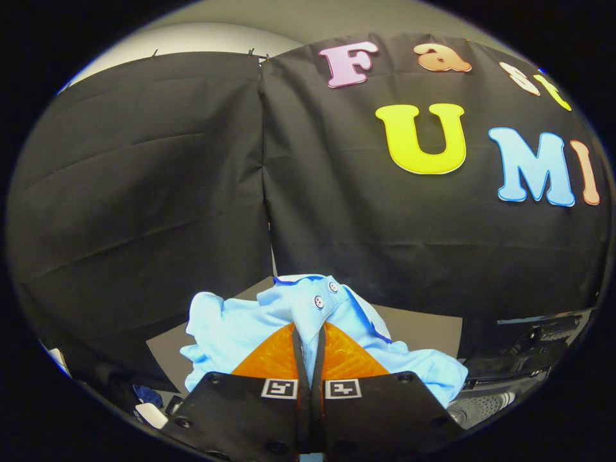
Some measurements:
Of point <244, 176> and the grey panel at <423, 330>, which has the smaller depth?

It's the grey panel at <423, 330>.

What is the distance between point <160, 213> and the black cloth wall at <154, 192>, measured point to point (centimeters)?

Straight line: 8.4 cm.

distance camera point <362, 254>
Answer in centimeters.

Somewhere near 79.6 cm.

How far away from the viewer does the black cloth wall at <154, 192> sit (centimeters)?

I'd say 55.0 cm.

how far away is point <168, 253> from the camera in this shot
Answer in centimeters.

That's 60.8 cm.

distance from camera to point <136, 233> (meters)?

Point <136, 233> sits about 0.520 m away.

